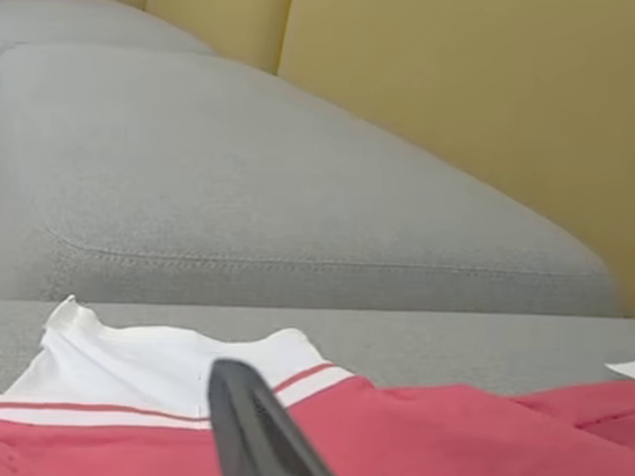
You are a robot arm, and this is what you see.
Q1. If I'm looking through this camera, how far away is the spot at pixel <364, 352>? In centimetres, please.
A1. 44.2cm

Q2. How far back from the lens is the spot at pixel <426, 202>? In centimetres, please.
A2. 83.4cm

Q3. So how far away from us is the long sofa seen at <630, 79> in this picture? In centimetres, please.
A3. 94.3cm

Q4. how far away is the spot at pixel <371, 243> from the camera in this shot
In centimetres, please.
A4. 73.5cm

